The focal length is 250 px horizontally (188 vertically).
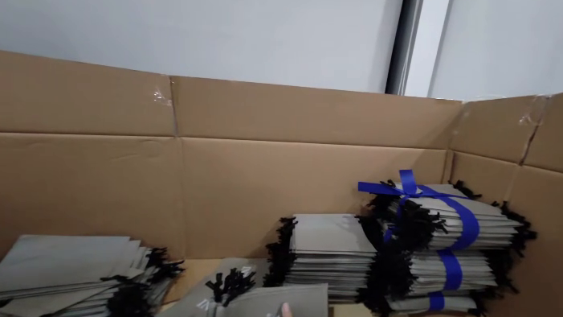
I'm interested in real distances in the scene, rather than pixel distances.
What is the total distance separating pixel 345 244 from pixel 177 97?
574 millimetres

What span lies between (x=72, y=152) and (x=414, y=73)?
0.904 metres

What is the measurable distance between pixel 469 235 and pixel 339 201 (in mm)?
350

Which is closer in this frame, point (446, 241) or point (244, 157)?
point (446, 241)

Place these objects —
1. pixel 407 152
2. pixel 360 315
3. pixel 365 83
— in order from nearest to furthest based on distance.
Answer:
pixel 360 315, pixel 407 152, pixel 365 83

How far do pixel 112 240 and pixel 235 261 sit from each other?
11.50 inches

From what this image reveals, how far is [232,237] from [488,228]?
62.1 centimetres

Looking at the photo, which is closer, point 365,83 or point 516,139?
point 516,139

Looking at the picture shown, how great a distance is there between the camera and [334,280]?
50.2 centimetres

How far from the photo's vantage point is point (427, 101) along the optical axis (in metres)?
0.592

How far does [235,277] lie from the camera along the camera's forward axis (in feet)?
1.421

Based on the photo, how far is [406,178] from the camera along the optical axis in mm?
573

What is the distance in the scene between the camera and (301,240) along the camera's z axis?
56.4 cm

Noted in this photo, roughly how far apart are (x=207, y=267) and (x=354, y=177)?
51.0cm

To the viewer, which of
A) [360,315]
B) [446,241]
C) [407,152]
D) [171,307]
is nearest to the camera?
[446,241]

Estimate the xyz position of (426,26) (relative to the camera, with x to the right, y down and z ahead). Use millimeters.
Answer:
(396, -484, 657)

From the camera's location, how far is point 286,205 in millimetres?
694

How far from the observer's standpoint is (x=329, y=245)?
530 mm

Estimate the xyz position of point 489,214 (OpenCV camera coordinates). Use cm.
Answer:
(39.4, 14.2, 40.5)

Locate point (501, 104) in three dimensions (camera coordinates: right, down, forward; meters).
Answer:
(0.479, -0.162, 0.479)

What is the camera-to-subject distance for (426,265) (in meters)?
0.422

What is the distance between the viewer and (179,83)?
2.048ft

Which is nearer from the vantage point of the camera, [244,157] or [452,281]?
[452,281]
